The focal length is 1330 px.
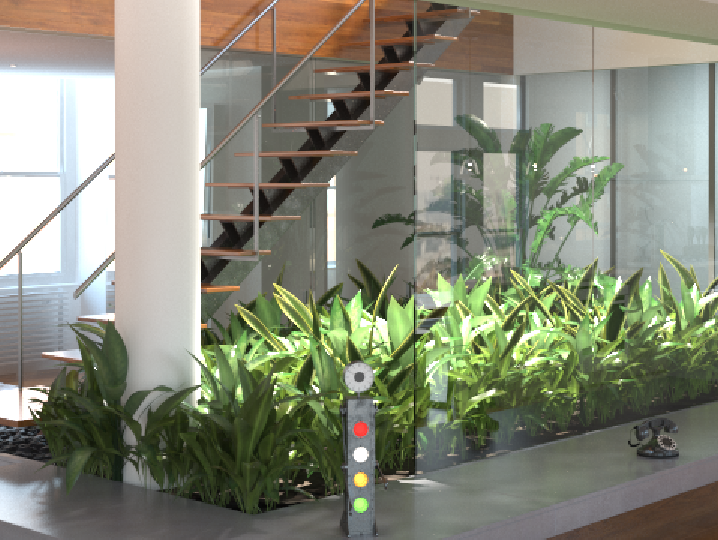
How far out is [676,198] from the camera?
6.54 m

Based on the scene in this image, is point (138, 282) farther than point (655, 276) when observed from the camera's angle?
No

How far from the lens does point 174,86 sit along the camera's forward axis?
518 centimetres

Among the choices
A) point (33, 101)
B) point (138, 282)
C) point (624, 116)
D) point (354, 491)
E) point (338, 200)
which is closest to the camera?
point (354, 491)

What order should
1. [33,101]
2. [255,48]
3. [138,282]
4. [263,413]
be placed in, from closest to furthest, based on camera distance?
[263,413], [138,282], [255,48], [33,101]

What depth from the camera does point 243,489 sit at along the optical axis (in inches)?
186

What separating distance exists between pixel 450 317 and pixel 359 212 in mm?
3107

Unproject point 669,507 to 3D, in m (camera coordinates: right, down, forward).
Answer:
(1.37, 1.05, 5.86)

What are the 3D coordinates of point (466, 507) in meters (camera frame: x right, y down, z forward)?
(0.39, 0.84, 4.76)

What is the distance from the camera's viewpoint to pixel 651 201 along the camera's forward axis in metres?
6.38

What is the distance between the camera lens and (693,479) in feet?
17.9

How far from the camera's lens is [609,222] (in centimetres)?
613

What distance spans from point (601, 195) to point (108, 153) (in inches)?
221

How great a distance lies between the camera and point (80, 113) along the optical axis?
36.6ft

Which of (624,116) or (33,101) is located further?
(33,101)

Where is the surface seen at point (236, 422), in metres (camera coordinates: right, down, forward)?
(-0.42, 0.52, 4.66)

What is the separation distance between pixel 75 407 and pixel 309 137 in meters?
2.50

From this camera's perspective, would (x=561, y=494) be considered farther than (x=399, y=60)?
No

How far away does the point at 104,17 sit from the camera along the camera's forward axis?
689cm

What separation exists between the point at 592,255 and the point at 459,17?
137 centimetres

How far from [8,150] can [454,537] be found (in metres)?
7.43

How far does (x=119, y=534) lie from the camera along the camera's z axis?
450 cm

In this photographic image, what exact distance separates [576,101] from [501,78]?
540mm
